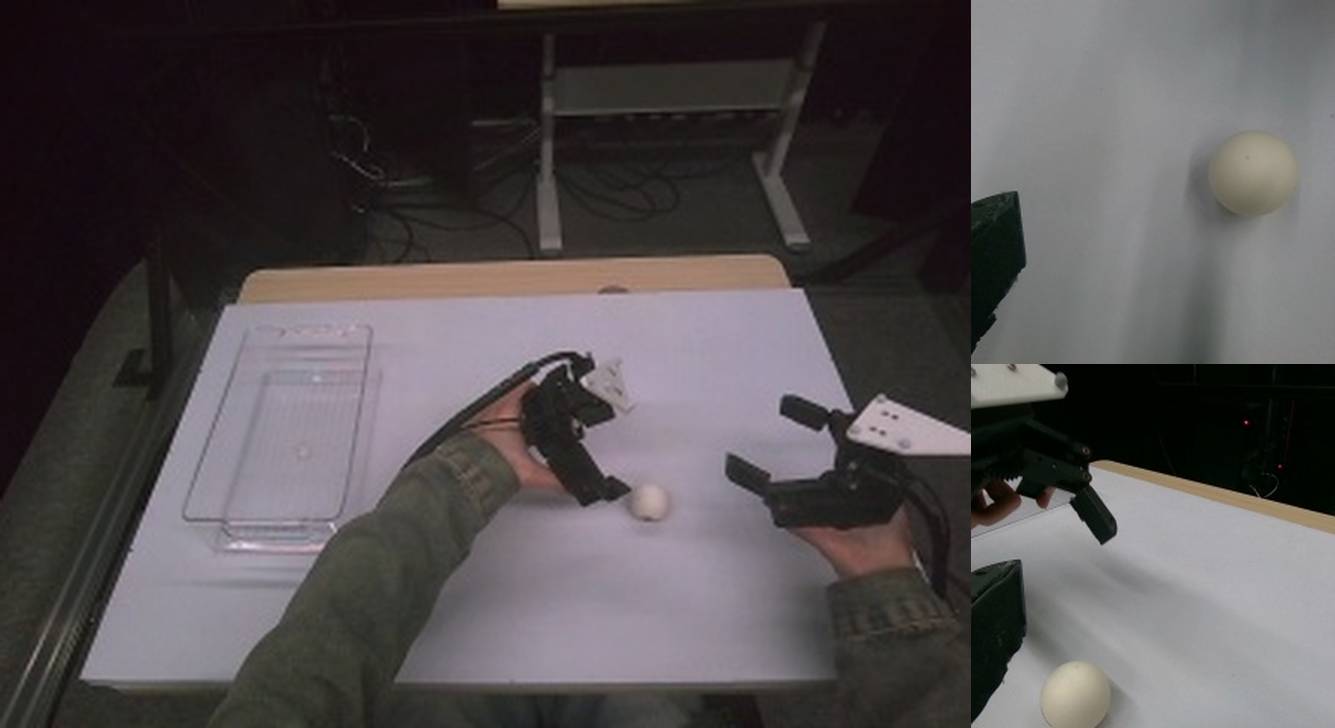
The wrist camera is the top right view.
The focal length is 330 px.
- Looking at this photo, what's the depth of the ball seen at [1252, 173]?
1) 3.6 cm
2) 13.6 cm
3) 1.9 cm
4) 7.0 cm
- 2
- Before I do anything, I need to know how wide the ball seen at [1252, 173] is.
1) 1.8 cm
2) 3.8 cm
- 2
